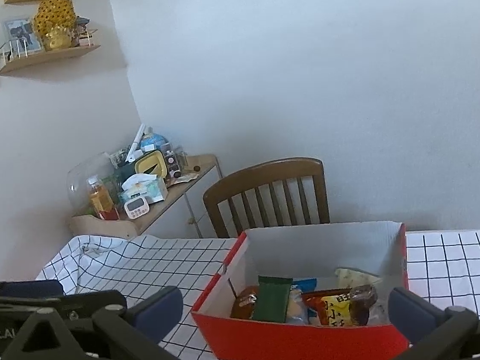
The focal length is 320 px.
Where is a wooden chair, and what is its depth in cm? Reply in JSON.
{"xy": [276, 175], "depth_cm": 116.4}
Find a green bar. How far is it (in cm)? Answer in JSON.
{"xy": [272, 296], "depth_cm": 45.6}
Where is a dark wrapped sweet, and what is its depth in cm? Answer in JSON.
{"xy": [362, 298], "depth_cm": 39.2}
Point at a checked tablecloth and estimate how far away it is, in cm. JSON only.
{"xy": [473, 266], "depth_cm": 49.3}
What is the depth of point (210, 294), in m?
0.442
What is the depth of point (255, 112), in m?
1.252
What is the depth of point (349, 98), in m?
1.141
